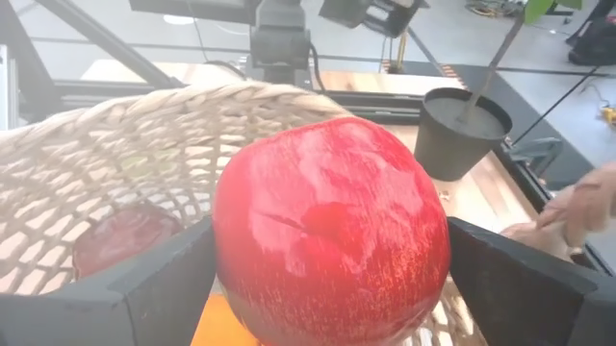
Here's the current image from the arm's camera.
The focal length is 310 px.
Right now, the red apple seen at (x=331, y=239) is 3 cm from the gripper tips.
